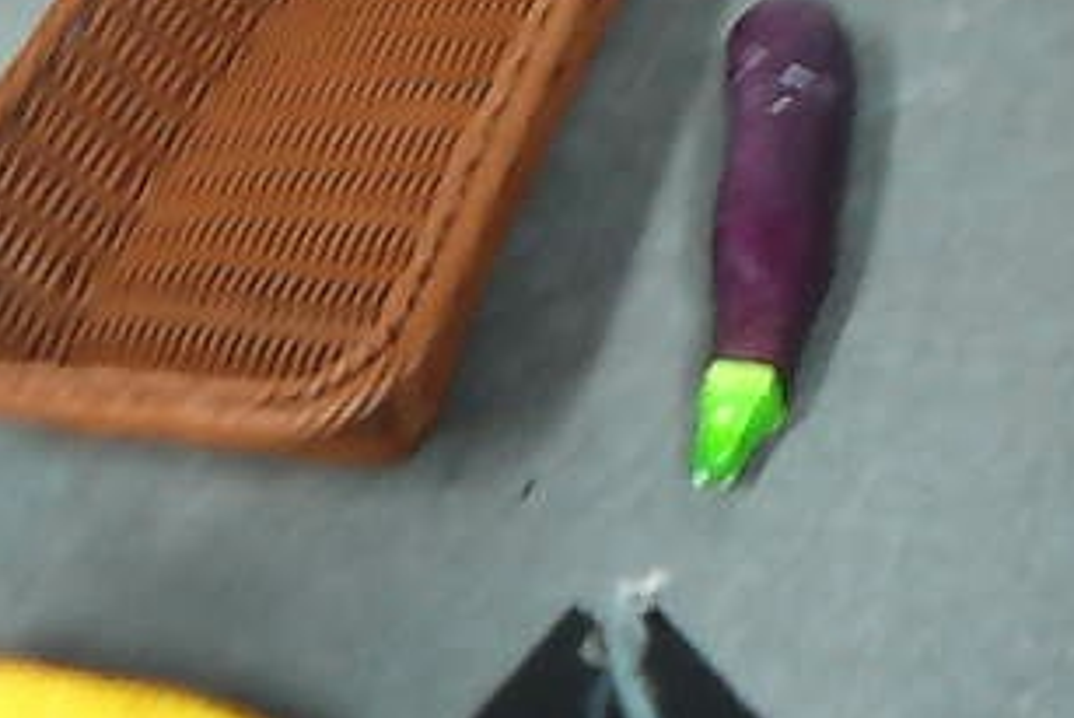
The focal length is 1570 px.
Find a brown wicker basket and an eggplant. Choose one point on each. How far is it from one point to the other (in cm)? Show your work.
Brown wicker basket: at (222, 215), depth ≈ 52.8 cm
Eggplant: at (788, 78), depth ≈ 44.7 cm
Difference in the image plane ≈ 18.5 cm
Depth difference = 52.8 - 44.7 = 8.1 cm
Distance = √(difference in the image plane² + depth difference²) = √(18.5² + 8.1²) = 20.2 cm
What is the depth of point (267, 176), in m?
0.53
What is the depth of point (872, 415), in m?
0.41
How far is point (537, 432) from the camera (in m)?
0.44
